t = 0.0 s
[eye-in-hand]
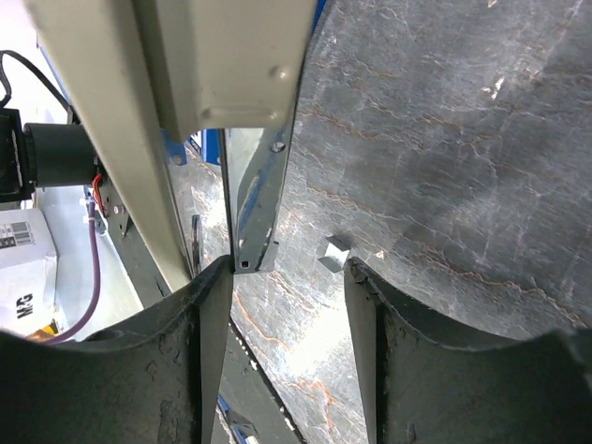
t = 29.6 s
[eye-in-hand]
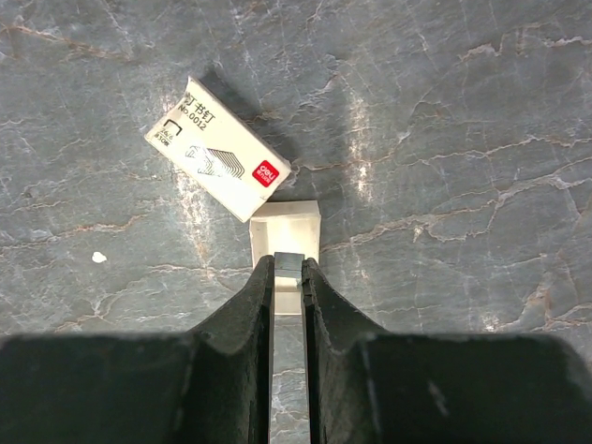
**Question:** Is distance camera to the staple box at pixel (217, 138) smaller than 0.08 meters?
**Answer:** No.

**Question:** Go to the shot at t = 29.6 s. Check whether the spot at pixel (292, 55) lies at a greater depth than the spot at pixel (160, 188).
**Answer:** No.

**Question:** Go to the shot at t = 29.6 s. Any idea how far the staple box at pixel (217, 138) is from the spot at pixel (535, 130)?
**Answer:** A straight line from the staple box at pixel (217, 138) to the spot at pixel (535, 130) would be 0.132 meters long.

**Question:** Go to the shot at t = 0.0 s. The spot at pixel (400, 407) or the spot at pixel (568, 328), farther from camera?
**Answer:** Ranking the spot at pixel (400, 407) and the spot at pixel (568, 328) by depth, the farther comes out as the spot at pixel (568, 328).

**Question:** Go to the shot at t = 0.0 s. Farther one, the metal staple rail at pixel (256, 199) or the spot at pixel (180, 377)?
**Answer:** Out of the metal staple rail at pixel (256, 199) and the spot at pixel (180, 377), the one further from the camera is the metal staple rail at pixel (256, 199).

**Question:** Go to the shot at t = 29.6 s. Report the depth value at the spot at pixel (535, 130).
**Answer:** The depth at the spot at pixel (535, 130) is 0.154 meters.

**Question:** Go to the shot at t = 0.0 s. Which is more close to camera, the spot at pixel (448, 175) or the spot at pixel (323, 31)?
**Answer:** Between the spot at pixel (448, 175) and the spot at pixel (323, 31), the one closer to the camera is the spot at pixel (448, 175).

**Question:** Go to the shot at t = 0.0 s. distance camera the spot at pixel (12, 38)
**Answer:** The spot at pixel (12, 38) lies at roughly 0.533 meters from the camera.

